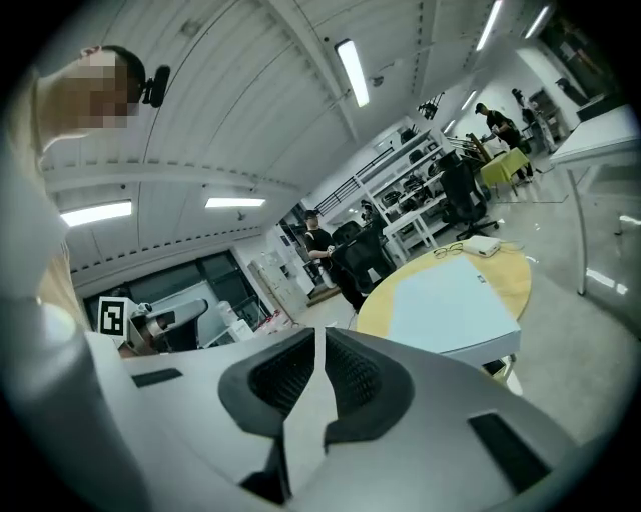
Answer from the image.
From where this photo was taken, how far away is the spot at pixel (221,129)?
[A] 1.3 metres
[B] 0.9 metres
[A] 1.3 metres
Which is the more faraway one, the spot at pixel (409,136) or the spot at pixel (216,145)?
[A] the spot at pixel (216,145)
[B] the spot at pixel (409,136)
[B] the spot at pixel (409,136)
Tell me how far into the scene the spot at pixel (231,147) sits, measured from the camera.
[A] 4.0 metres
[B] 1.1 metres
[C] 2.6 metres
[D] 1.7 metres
[D] 1.7 metres
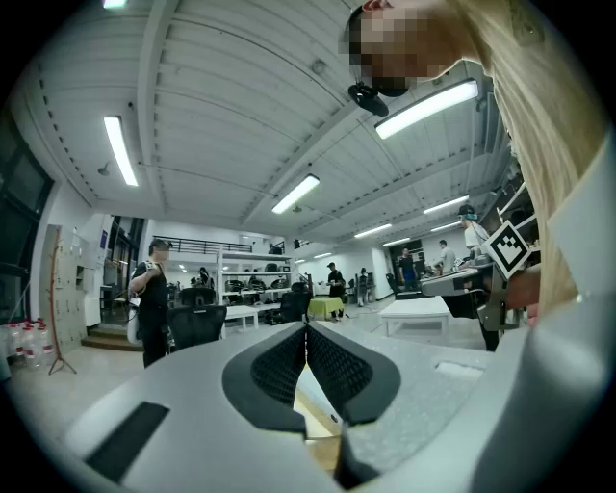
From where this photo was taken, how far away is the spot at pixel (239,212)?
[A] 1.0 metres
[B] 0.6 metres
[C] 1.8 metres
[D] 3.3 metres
[D] 3.3 metres
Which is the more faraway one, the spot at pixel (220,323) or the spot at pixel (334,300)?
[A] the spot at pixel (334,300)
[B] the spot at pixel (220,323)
[A] the spot at pixel (334,300)
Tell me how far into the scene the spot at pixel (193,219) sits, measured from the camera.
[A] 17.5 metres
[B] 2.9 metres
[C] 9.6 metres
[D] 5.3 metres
[B] 2.9 metres
